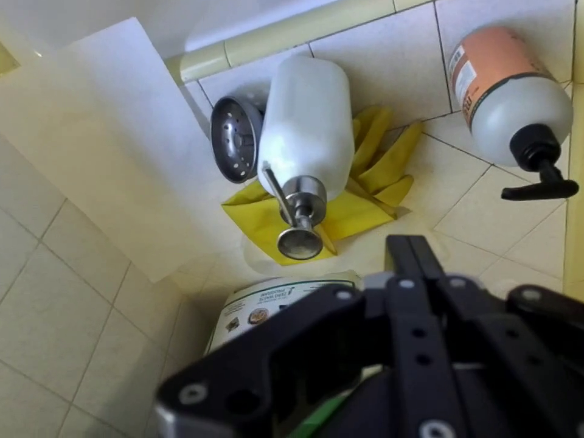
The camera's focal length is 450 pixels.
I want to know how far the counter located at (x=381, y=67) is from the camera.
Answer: 39.9 cm.
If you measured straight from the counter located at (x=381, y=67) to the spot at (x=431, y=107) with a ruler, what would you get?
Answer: 6.6 cm.
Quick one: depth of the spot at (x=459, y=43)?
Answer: 36.7 cm.
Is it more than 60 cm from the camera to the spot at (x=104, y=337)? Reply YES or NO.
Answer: NO.
